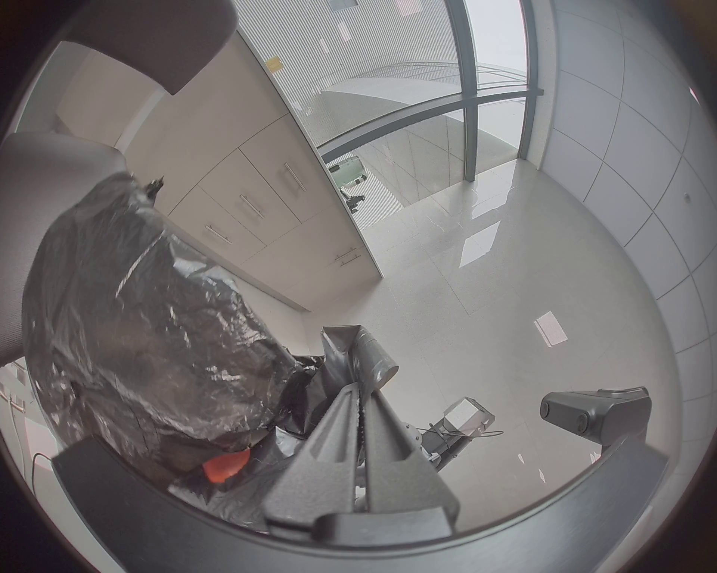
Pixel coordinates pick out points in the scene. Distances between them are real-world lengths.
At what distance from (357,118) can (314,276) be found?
1.096 metres

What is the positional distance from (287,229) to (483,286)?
1296 mm

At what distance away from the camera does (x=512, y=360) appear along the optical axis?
94.4 cm

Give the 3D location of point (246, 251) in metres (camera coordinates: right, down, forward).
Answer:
(-0.578, -0.183, 0.918)

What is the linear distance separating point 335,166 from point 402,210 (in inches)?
35.01

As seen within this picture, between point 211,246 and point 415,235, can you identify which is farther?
point 415,235

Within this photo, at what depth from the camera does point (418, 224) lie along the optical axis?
5.373 ft

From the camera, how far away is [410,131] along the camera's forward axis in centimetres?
114.8

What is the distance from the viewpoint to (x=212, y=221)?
710 mm

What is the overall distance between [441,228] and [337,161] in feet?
3.296

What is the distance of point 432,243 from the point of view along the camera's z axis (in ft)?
4.941

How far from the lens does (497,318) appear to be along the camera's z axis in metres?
1.087

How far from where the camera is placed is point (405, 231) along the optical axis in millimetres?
1659

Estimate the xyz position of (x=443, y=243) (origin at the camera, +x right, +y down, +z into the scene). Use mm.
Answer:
(703, -358, 1475)

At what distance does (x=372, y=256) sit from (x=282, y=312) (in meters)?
0.793

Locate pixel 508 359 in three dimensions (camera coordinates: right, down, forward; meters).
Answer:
(0.926, 0.447, 0.956)

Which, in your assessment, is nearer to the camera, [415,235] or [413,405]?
[413,405]

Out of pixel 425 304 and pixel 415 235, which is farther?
pixel 415 235

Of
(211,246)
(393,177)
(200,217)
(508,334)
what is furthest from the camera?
(393,177)

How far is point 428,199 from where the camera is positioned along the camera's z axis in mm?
1730

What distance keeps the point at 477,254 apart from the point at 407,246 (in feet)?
1.871

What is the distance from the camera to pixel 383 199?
5.335 feet

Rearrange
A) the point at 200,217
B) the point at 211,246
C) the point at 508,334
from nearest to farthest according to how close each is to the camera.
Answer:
1. the point at 200,217
2. the point at 211,246
3. the point at 508,334
